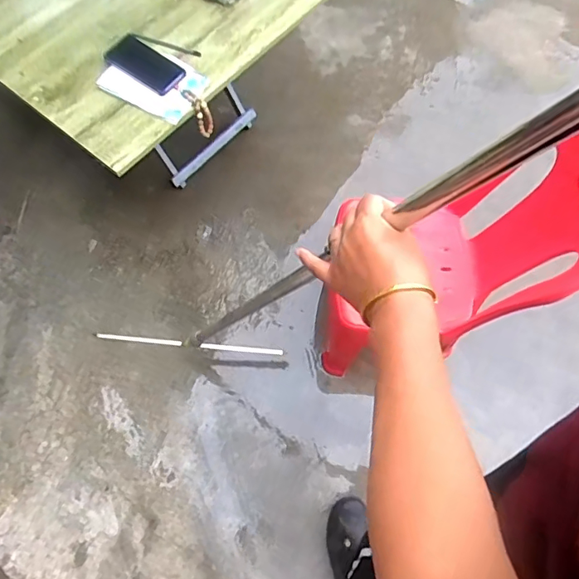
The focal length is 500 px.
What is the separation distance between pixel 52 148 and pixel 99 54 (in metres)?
0.661

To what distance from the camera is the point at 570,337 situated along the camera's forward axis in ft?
4.575

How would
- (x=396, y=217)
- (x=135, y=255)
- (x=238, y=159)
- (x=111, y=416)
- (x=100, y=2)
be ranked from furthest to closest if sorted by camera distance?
(x=238, y=159) > (x=135, y=255) > (x=111, y=416) > (x=100, y=2) > (x=396, y=217)

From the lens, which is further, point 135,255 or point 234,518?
point 135,255

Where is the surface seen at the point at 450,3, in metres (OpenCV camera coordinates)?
(0.647, -1.153, 2.018)

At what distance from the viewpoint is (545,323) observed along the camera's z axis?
1408 mm

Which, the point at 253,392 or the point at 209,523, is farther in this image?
the point at 253,392

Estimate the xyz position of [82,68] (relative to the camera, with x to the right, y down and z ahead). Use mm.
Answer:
(-431, -460, 1041)

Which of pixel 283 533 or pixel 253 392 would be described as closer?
pixel 283 533

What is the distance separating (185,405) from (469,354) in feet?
2.462

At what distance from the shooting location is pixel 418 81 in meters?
1.788

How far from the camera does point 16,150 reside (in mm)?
1569

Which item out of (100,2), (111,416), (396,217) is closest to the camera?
(396,217)

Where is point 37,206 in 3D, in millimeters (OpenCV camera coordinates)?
(-767, -251, 1524)

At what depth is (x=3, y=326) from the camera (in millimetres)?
1350

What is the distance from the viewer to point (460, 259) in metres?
1.145

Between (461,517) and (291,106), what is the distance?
1.602 meters

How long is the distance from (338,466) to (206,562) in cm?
37.7

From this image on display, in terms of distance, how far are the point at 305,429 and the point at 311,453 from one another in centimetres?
6.2

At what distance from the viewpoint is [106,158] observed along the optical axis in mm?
963

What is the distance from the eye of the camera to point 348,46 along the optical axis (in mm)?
1969

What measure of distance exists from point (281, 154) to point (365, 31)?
2.432 ft

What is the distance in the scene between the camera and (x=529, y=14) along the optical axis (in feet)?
6.555
